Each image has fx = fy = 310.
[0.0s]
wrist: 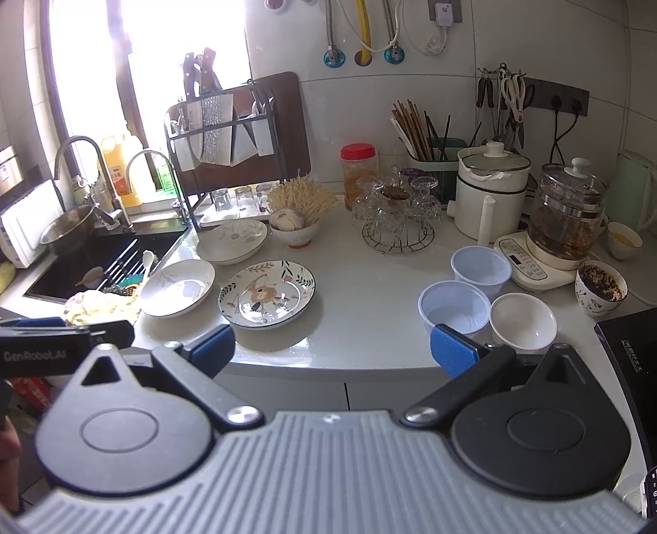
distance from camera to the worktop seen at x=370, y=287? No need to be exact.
approx. 0.57 m
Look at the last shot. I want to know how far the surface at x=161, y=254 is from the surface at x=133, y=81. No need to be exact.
approx. 0.68 m
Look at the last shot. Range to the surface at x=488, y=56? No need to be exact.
approx. 0.61 m
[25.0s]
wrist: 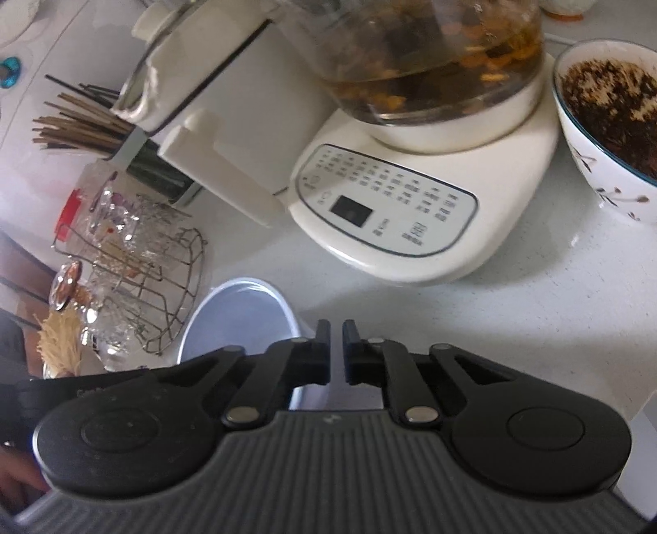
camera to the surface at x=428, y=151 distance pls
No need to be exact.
approx. 0.17 m
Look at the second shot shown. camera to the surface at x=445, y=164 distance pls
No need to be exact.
approx. 0.16 m
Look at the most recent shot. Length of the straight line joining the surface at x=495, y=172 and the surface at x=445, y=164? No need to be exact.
approx. 0.03 m
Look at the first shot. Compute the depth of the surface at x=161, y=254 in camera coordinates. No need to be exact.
approx. 0.89 m
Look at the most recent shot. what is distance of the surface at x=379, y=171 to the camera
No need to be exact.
approx. 0.19 m
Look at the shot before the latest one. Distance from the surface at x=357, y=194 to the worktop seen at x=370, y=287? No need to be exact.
approx. 0.33 m
